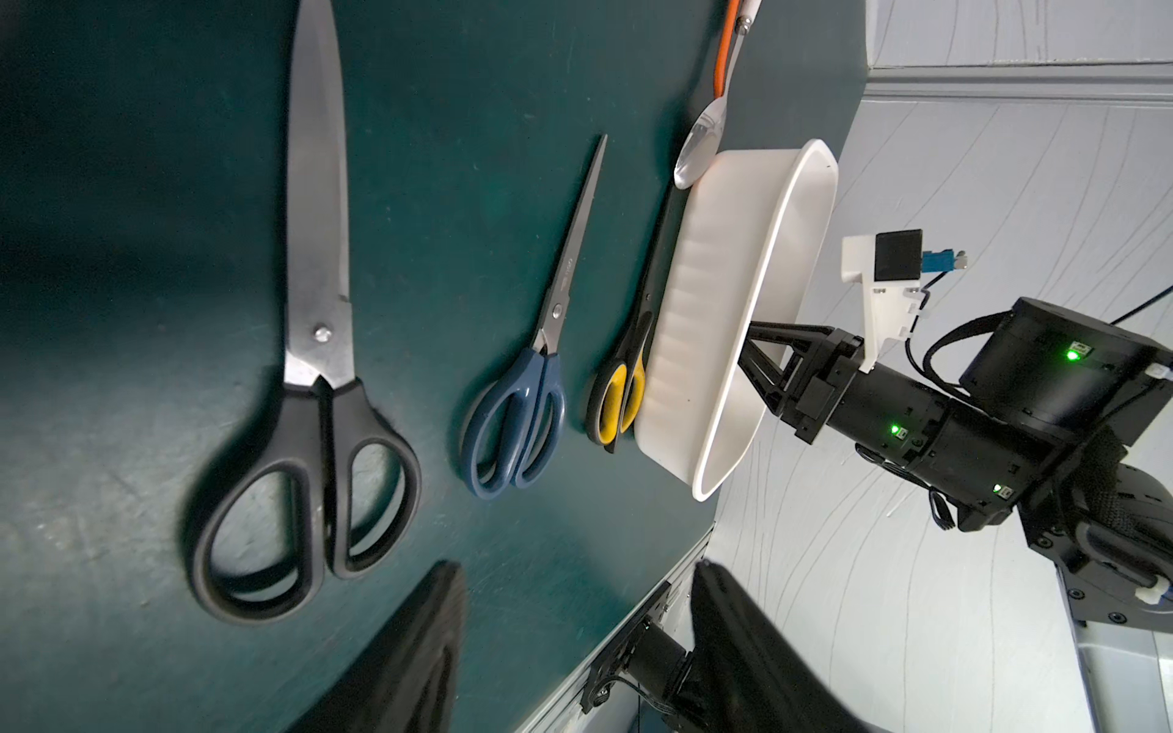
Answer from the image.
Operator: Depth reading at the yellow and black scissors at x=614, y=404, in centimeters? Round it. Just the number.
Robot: 27
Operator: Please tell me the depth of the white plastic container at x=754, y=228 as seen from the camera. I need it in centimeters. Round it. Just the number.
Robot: 24
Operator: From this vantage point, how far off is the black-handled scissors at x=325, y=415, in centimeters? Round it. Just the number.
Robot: 13
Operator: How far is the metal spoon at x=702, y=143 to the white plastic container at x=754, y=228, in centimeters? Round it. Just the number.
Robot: 6
